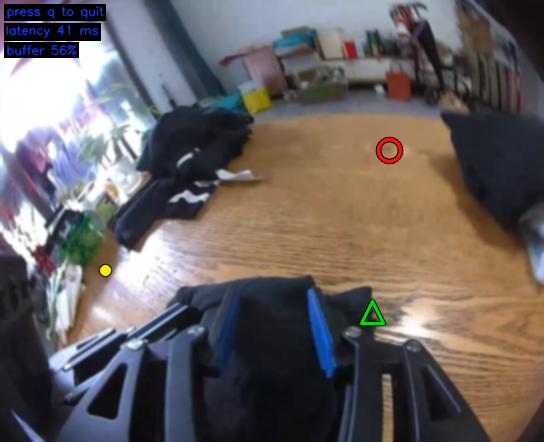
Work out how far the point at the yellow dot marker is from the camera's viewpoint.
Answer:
approximately 30.6 centimetres
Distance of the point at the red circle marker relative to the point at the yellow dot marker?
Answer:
approximately 53.2 centimetres
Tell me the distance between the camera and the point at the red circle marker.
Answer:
approximately 25.1 centimetres
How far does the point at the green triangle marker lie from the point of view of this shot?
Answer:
approximately 11.8 centimetres
